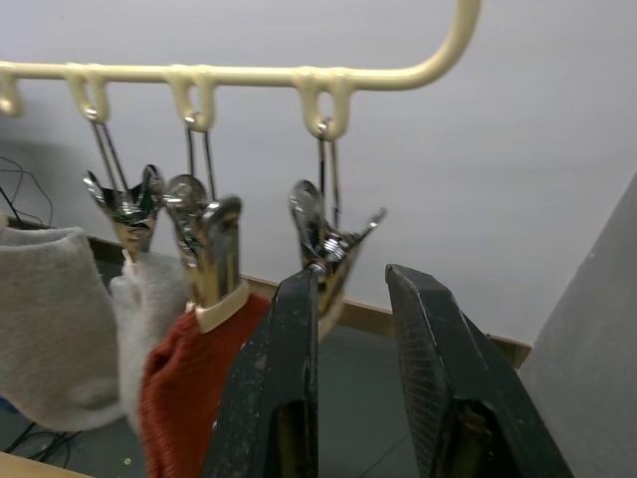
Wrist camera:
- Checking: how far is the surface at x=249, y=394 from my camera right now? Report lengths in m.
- Maybe 0.062 m.
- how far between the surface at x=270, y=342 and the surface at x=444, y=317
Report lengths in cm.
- About 3.3 cm apart.
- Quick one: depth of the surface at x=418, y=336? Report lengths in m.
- About 0.077 m.
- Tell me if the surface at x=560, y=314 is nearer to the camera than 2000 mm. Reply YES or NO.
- YES
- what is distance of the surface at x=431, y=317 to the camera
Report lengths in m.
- Depth: 0.074 m.
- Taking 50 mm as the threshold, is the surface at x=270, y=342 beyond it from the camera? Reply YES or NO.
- YES
